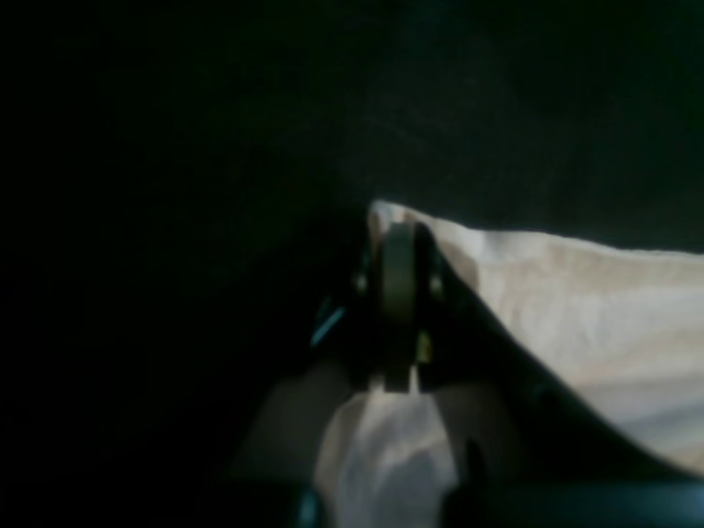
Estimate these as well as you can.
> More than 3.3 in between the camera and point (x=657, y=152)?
yes
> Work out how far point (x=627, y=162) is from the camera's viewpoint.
I'd estimate 5.6 in.
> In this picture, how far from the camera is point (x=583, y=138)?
That's 5.4 in.
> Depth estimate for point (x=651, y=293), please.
Looks like 5.8 in.
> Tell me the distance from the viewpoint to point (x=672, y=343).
About 5.9 in from the camera.
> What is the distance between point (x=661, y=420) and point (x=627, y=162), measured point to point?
~4.0 in
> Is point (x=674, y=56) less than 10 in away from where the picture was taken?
yes
